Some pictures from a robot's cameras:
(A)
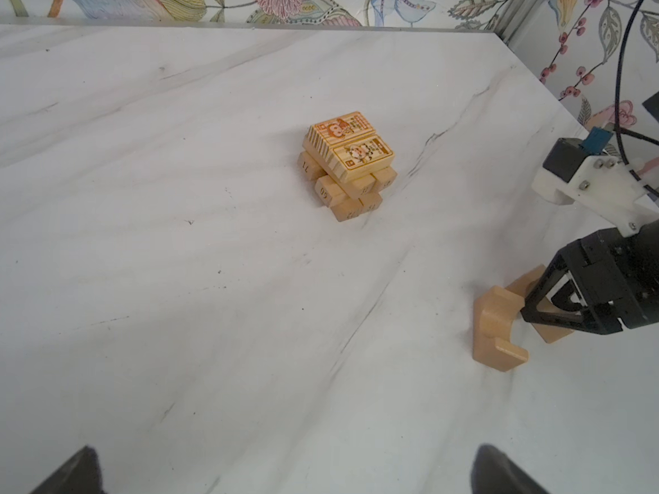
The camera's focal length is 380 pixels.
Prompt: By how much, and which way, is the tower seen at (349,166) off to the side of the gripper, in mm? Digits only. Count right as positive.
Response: 57

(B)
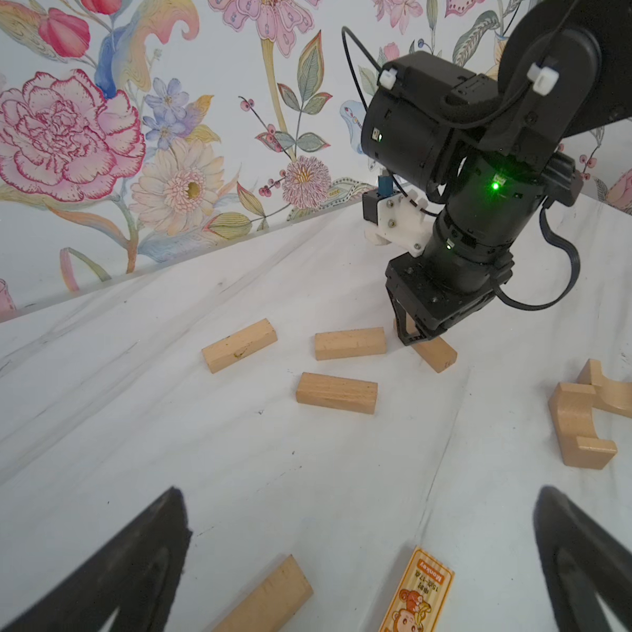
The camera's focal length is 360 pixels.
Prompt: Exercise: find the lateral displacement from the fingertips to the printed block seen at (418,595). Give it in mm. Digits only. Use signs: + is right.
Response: 38

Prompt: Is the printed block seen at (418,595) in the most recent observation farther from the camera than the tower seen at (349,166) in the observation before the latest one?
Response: nope

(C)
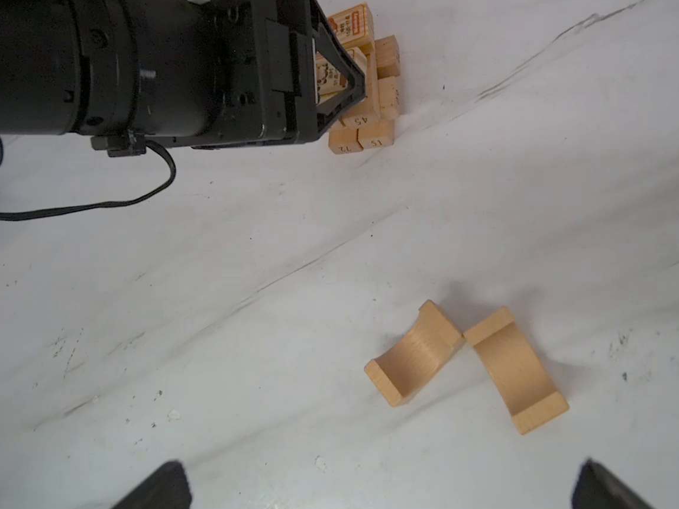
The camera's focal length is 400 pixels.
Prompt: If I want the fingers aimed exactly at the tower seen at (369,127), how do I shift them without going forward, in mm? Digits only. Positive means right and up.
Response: (-3, 33)

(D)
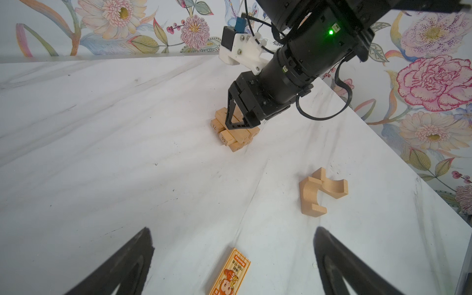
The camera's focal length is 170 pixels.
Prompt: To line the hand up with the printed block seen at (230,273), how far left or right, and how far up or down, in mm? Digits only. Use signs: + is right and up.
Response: (-3, -149)

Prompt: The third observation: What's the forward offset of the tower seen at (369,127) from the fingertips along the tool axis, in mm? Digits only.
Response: 253

